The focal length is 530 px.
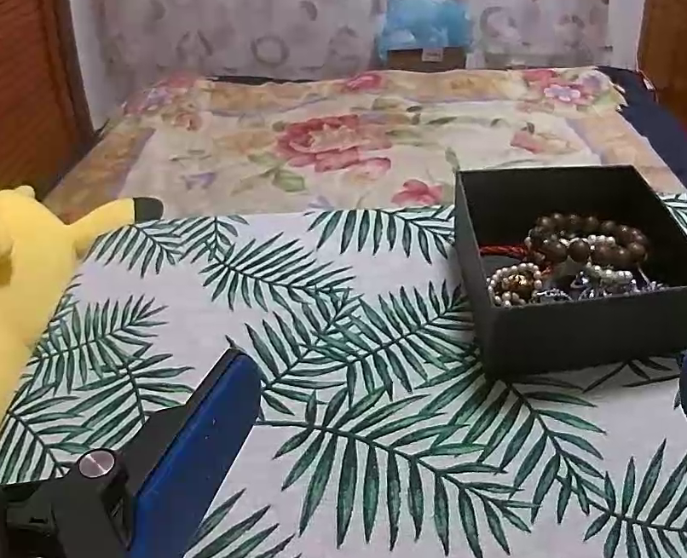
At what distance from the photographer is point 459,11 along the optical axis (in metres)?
1.85

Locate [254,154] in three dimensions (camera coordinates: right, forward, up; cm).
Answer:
(-20.3, 112.6, 26.5)

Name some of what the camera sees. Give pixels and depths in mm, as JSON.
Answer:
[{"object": "floral bedspread", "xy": [371, 136], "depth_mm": 1143}, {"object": "palm-leaf cloth", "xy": [388, 443], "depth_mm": 254}, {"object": "open black box", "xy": [592, 332], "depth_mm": 246}]

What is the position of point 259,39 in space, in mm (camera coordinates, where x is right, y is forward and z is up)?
(-382, 1975, 950)

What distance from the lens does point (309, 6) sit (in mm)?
1888

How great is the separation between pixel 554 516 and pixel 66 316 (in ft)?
1.08

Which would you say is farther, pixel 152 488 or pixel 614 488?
pixel 614 488

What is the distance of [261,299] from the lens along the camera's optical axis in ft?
1.12

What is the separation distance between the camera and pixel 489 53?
195.9 cm

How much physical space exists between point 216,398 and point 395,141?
107.7 centimetres

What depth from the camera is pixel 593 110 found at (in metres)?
1.20

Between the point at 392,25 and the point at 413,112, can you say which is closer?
the point at 413,112

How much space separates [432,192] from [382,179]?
0.11 m

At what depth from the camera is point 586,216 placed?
0.34m

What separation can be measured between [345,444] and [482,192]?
184 mm

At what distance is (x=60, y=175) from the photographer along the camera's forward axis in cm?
102.8

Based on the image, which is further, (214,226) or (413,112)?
(413,112)

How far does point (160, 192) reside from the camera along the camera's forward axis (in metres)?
0.97
